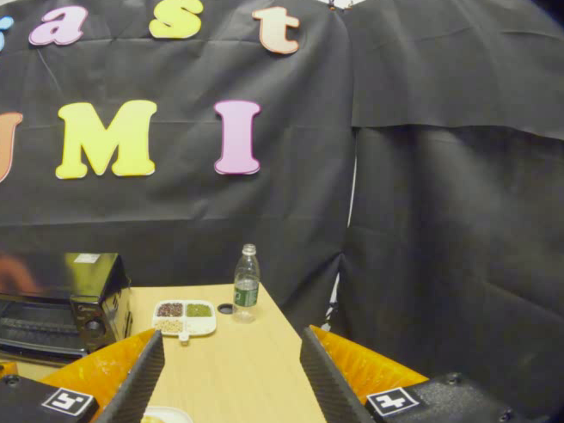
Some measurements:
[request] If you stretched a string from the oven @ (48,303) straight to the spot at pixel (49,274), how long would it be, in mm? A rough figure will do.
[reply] 106
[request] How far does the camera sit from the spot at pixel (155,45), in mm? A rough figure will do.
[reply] 811
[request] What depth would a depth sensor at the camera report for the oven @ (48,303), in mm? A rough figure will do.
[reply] 313
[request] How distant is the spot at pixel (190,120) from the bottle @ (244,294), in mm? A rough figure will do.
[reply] 713
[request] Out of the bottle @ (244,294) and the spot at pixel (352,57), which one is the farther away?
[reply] spot at pixel (352,57)
